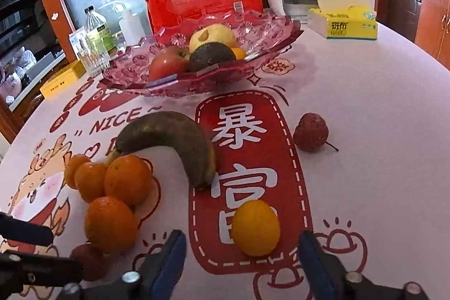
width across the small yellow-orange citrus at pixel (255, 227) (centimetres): 3.4
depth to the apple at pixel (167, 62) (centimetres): 23.0
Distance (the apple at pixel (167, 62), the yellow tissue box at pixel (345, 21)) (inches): 13.8
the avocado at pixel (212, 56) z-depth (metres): 0.206
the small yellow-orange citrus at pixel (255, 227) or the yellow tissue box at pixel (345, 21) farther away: yellow tissue box
